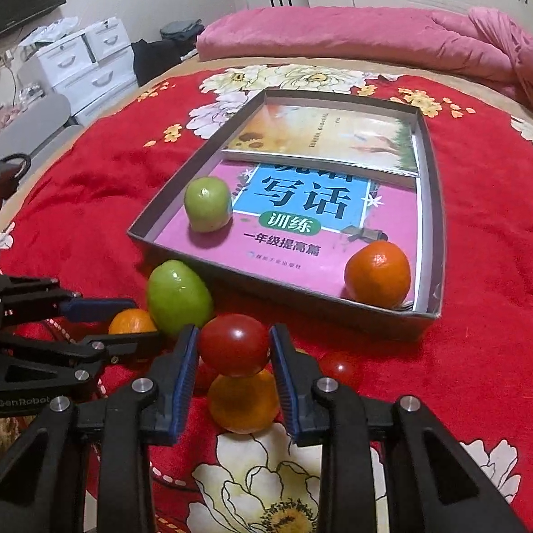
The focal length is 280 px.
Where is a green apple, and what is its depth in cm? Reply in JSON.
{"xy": [207, 198], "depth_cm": 20.7}
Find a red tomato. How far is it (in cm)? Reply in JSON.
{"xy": [233, 342], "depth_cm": 10.5}
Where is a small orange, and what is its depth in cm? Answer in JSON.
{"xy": [379, 270], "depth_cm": 13.7}
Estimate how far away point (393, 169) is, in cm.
21.7
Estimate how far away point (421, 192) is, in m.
0.208
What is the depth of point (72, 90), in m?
1.008
